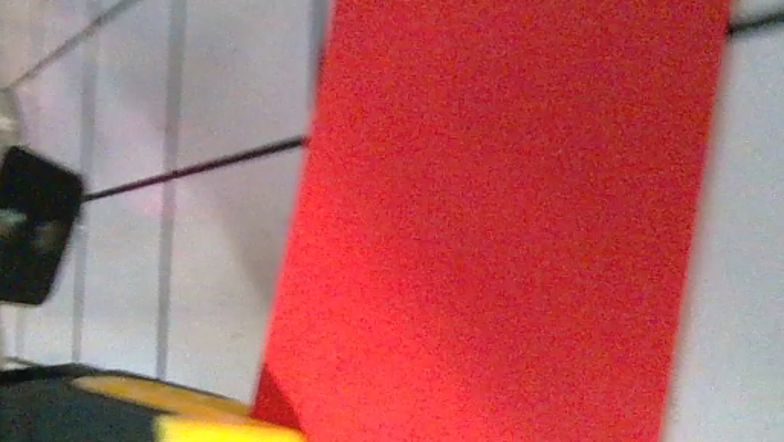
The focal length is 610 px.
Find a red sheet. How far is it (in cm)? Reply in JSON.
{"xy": [480, 291], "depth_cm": 14.4}
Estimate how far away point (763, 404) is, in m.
0.112
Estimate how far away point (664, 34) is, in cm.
12.7
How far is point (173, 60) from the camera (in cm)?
27.8
